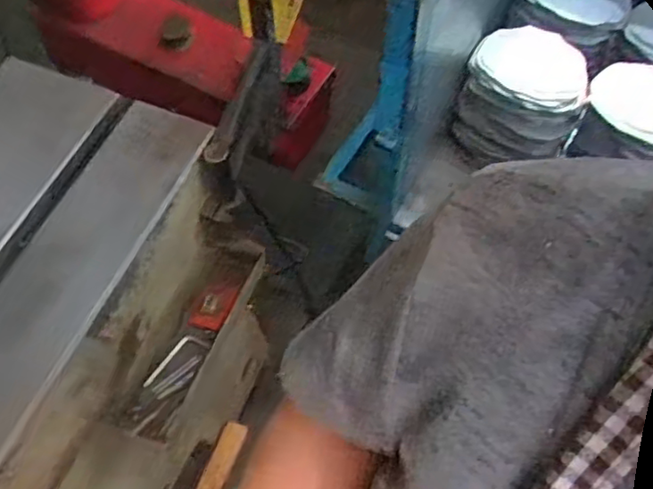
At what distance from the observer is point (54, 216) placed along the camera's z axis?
0.733 m

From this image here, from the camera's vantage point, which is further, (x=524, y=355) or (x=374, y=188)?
(x=374, y=188)

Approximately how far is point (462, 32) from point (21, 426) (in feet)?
2.419

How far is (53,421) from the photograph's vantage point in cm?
65.8

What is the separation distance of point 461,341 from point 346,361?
10.2 centimetres

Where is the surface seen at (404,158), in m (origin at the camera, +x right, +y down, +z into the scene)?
(0.120, -0.132, 1.014)

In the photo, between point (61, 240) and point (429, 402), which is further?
point (61, 240)

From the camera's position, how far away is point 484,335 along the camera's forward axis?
0.241 meters

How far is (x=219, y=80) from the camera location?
1.230 metres

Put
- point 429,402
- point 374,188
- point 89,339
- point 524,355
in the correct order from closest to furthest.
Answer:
point 524,355 → point 429,402 → point 89,339 → point 374,188

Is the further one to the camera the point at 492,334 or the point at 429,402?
the point at 429,402

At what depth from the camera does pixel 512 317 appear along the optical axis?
236 mm

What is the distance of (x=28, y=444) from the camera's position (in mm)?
623

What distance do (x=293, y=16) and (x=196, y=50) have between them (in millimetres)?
510

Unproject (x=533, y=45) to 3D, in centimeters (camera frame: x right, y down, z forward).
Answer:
(31.1, -29.9, 99.6)

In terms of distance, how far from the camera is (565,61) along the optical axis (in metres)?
0.952

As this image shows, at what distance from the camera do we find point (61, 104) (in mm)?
797

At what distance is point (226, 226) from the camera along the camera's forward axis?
826mm

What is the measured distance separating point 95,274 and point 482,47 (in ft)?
2.031

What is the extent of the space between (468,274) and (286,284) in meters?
1.275

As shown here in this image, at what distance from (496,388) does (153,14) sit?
1.121 meters

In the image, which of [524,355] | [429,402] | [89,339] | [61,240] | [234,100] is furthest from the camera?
[234,100]

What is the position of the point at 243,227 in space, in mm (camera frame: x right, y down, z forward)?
(-106, -21, 850)
